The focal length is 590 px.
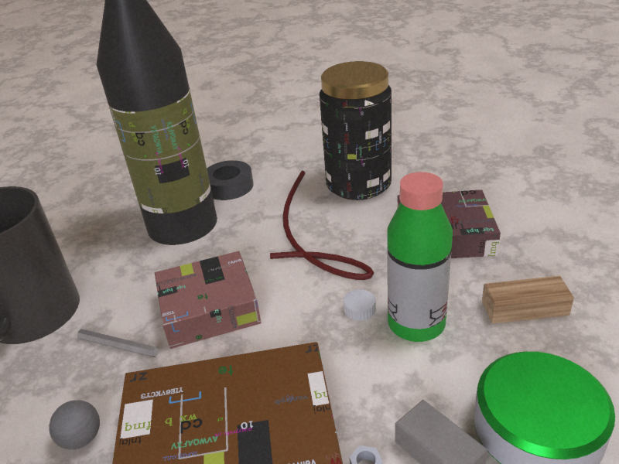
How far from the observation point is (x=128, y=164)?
1.884ft

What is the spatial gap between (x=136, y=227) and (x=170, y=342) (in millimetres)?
196

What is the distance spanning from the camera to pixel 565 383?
15.49 inches

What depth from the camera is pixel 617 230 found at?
57.3 cm

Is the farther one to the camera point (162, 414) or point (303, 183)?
point (303, 183)

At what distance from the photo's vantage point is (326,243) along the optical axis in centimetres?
59.5

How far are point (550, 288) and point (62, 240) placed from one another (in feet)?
1.607

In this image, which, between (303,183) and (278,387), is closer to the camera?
(278,387)

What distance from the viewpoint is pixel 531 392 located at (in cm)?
39.0

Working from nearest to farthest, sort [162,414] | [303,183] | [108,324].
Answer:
[162,414], [108,324], [303,183]

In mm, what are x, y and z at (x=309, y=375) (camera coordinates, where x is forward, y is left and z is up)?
(435, 0, -105)

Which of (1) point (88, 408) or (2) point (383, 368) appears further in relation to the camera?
(2) point (383, 368)

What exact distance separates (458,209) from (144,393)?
33.2cm

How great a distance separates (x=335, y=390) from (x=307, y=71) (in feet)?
2.122

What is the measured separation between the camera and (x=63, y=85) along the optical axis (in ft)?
3.312

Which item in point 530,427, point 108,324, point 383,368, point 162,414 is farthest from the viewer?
point 108,324

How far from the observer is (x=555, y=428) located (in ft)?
1.205

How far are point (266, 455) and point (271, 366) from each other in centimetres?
7.5

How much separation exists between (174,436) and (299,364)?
0.102 meters

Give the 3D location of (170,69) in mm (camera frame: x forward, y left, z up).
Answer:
(519, 122, 142)

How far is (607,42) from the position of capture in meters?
0.963

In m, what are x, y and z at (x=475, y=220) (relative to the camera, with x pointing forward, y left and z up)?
(0.557, -0.156, 0.011)

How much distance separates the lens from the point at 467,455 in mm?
370
